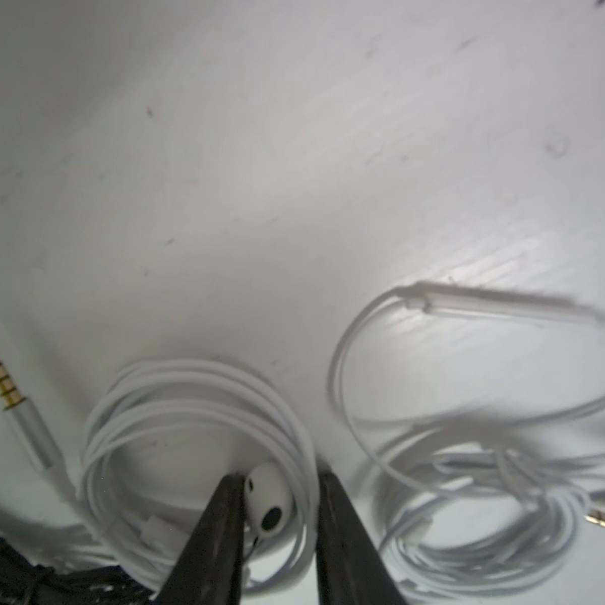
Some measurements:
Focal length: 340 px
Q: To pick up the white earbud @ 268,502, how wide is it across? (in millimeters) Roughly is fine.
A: 12 mm
